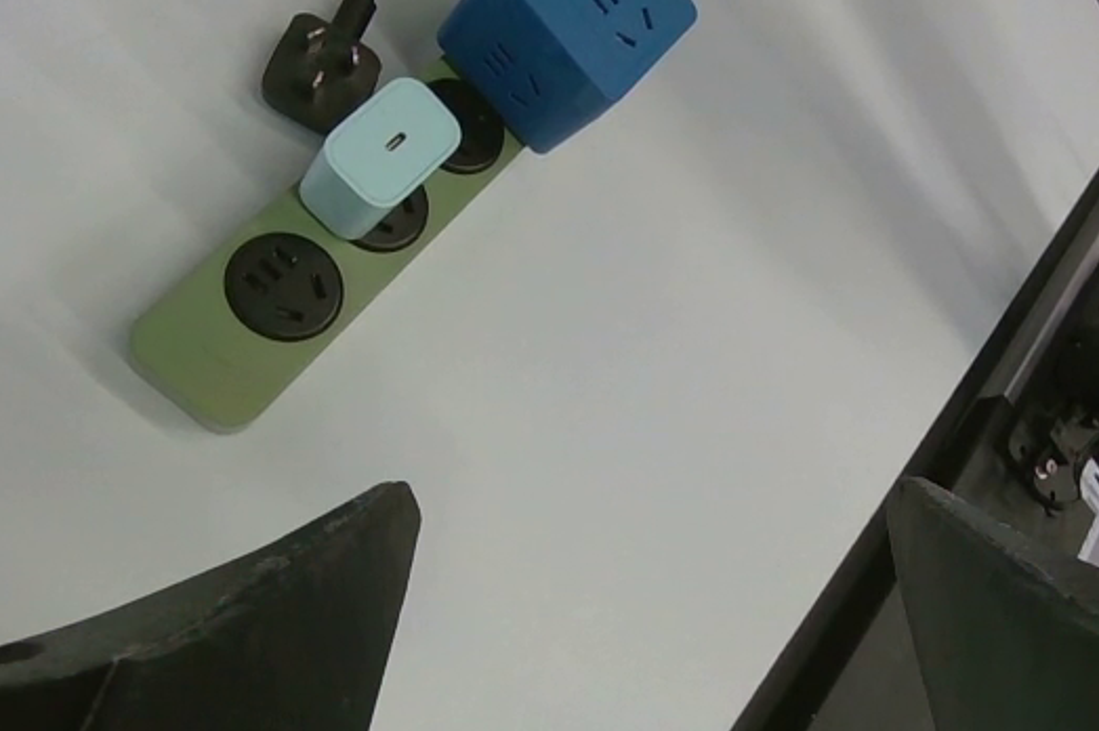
If the image is rotated 180 degrees, which side of the green power strip does the blue cube plug end up on: left or right? Answer: Left
Assuming grippers parked at each side edge of the image and the closer one picks things up, will the right gripper pick up the green power strip? Answer: No
Is the strip of image to the left of the light blue charger narrower than the strip to its right? Answer: Yes
Suppose the image is cut down the middle and the two halves trade places. Would the light blue charger then sit in the left-hand half? Answer: No
If you read the image row by row starting at the top edge, which of the blue cube plug or the light blue charger comes up first? Answer: The blue cube plug
